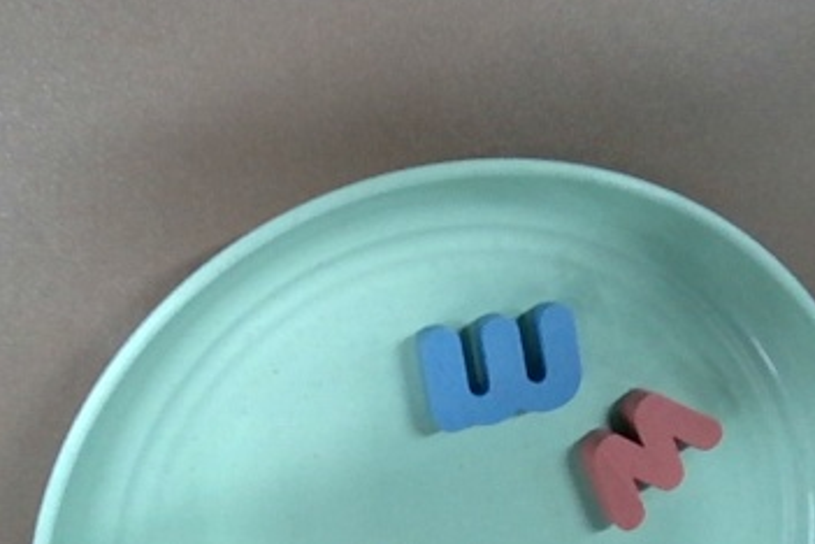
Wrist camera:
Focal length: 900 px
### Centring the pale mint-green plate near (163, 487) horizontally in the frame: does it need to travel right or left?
right

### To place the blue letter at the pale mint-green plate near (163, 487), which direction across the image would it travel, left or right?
left

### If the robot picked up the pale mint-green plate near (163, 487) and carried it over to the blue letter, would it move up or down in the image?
up

